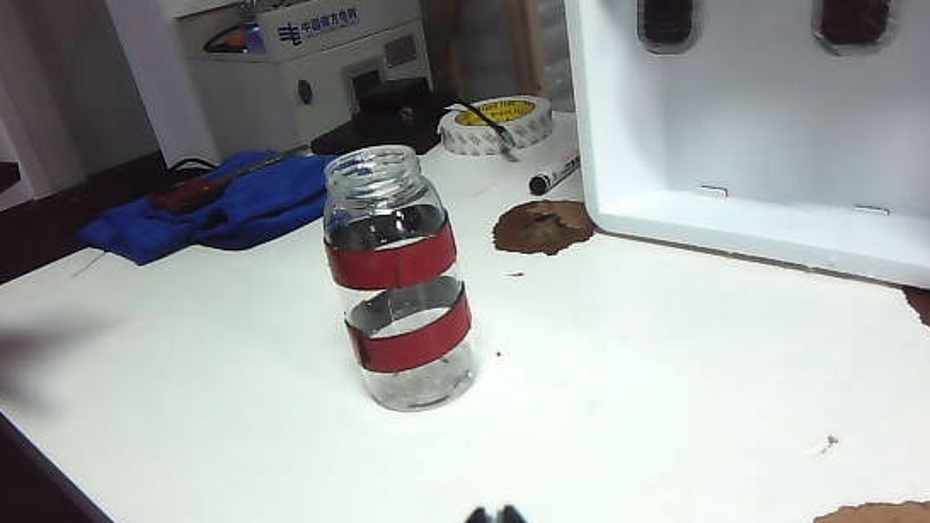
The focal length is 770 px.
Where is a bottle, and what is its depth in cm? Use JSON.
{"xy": [385, 222], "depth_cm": 35.8}
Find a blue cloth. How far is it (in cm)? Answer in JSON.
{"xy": [271, 201], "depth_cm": 66.3}
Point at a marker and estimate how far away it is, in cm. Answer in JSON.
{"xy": [551, 176], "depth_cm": 65.8}
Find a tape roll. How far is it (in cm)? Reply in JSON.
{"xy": [525, 116], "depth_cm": 77.2}
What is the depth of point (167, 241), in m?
0.674
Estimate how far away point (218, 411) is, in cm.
44.7
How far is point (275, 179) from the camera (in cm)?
70.9
